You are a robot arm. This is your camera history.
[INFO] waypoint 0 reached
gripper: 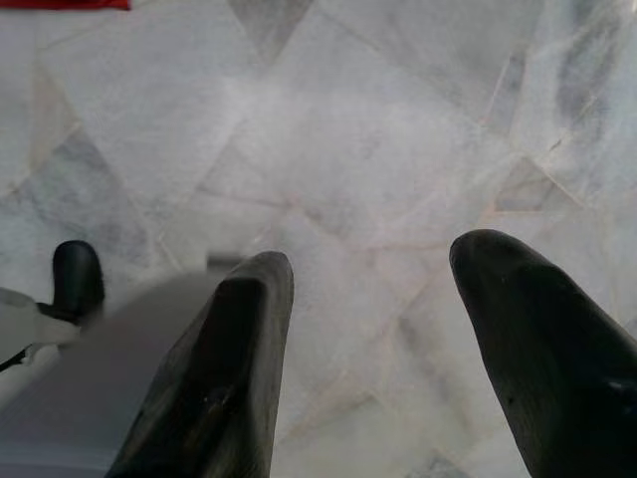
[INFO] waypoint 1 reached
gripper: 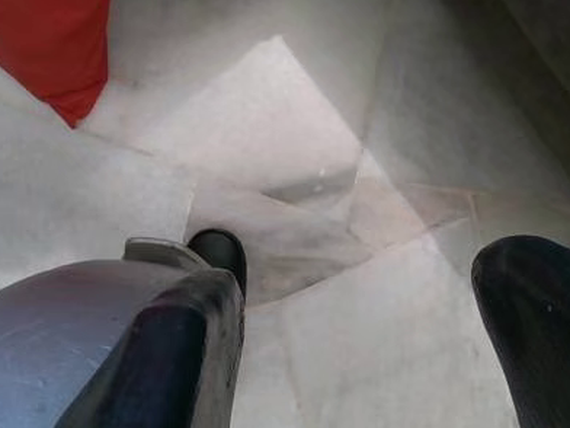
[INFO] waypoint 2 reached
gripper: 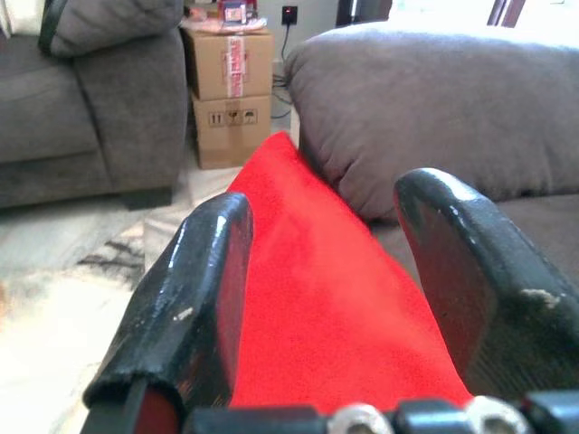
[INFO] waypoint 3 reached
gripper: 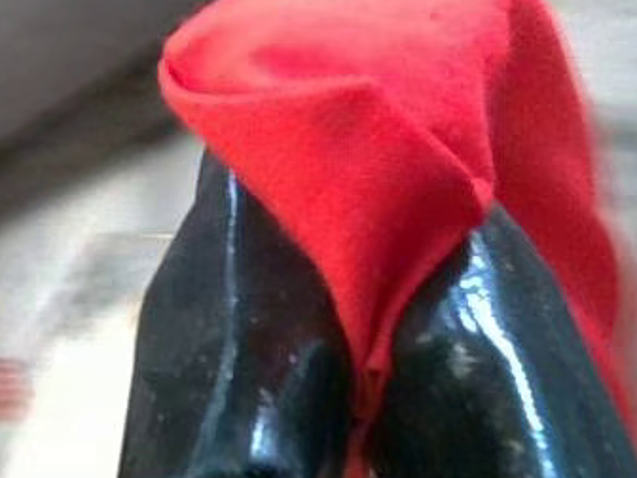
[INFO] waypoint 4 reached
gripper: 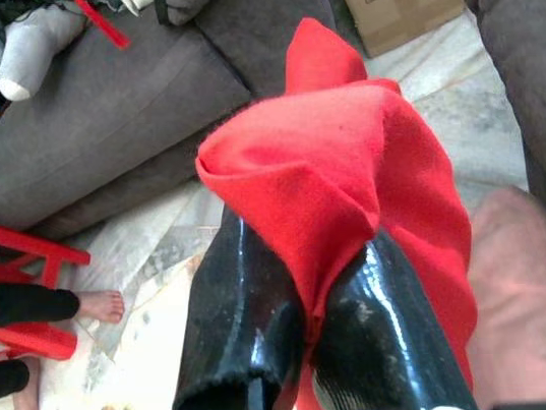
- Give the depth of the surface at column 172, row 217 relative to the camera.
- 115.7 cm
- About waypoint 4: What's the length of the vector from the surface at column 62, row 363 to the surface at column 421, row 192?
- 125.5 cm
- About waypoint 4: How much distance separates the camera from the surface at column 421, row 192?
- 10.9 cm
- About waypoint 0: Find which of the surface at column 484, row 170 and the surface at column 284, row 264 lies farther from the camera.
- the surface at column 484, row 170
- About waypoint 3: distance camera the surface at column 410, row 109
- 5.8 cm
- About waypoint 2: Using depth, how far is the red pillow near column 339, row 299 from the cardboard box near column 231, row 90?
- 93.8 cm
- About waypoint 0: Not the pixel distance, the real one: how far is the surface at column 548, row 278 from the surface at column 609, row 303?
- 80.9 cm
